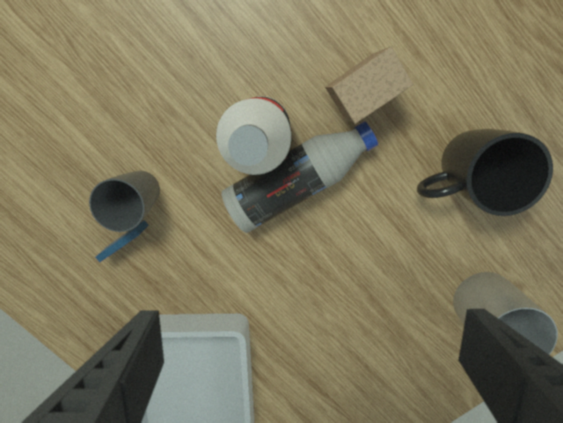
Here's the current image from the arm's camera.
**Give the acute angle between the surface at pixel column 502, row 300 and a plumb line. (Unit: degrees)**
0

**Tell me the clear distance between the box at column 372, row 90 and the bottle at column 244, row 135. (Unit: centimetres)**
5.0

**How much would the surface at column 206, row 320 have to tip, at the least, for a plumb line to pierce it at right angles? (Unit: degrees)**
90

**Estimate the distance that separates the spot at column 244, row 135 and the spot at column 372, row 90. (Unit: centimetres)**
14.3

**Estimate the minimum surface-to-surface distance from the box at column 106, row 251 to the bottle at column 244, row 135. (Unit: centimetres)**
15.4

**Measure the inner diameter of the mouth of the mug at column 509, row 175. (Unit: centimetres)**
7.4

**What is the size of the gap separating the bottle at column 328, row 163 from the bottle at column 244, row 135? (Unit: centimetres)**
0.5

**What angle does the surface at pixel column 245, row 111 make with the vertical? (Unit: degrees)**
30

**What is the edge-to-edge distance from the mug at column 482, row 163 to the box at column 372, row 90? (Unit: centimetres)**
9.0

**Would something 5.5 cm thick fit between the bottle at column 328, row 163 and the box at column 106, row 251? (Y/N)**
Y

